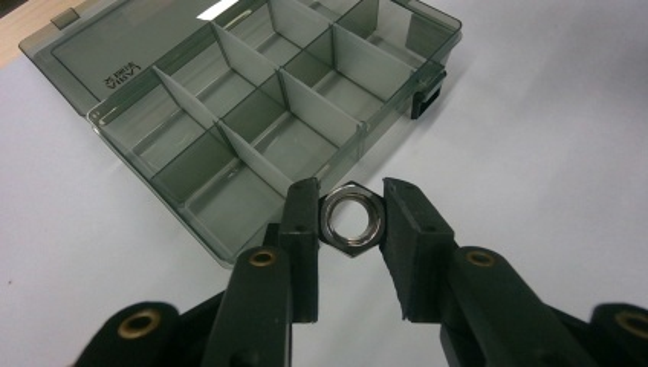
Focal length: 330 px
1. Give the pixel coordinates of the steel hex nut.
[349, 219]
2. What's the camera depth reading for the spot at pixel [292, 35]?
25.1 centimetres
3. Give the 3D distance separating the spot at pixel [457, 227] and the open compartment box at [231, 115].
14.5 centimetres
